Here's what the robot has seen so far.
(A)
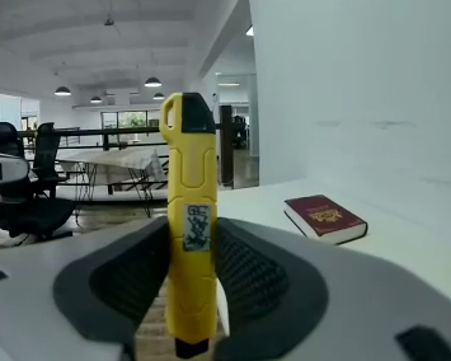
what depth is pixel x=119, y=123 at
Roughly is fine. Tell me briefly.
5.0 m.
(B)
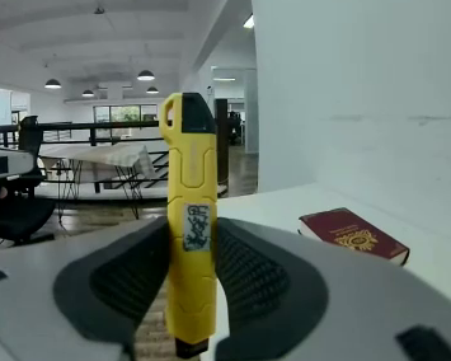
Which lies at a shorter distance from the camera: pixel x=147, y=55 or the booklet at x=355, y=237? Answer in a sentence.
The booklet at x=355, y=237 is closest.
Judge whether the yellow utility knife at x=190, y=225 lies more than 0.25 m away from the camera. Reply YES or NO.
NO
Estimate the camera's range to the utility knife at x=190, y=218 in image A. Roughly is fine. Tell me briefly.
About 0.1 m from the camera.
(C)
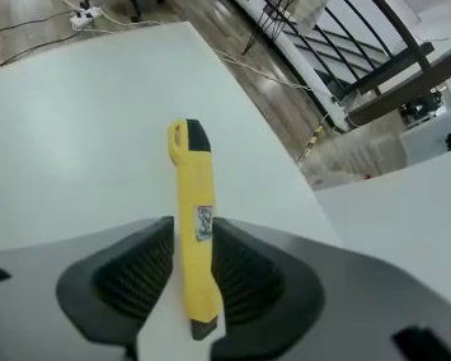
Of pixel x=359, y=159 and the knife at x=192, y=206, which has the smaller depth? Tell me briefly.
The knife at x=192, y=206, it seems.
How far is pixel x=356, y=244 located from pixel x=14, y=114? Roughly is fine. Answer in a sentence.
It comes to 0.7 m.
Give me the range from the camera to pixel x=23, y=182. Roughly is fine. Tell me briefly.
Roughly 0.1 m.
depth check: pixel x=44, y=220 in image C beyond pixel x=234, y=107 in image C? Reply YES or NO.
NO
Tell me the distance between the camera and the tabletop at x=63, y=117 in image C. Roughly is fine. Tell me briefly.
0.1 m from the camera.
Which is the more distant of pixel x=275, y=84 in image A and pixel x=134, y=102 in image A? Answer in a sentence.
It would be pixel x=134, y=102 in image A.
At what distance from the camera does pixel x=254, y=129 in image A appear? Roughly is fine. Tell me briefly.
Maybe 5.4 m.
